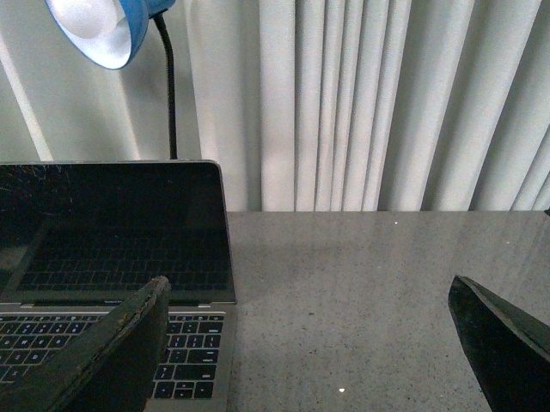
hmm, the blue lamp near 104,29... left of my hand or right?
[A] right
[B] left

B

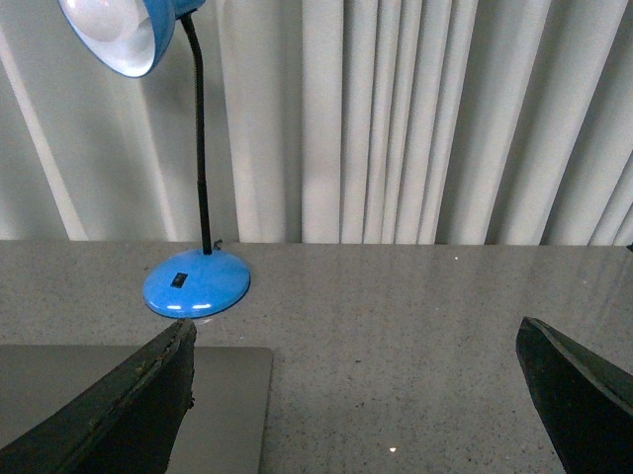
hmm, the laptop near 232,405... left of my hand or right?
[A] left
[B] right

A

